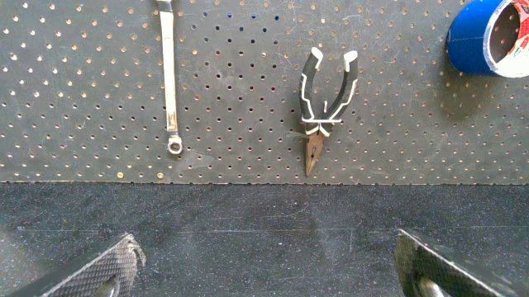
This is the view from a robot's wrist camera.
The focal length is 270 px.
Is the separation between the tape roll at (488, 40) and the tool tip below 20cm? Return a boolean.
False
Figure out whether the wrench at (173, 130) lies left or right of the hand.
left
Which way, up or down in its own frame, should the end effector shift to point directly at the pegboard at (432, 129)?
down
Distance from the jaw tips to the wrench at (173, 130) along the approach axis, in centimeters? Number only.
21.5
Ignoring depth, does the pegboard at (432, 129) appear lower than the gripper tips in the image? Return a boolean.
False
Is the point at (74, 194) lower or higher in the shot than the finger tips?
Higher
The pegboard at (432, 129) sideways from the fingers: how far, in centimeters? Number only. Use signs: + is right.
21.2
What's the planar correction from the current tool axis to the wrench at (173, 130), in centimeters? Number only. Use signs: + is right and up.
-11.4, -4.7
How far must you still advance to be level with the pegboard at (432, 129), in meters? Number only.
0.270
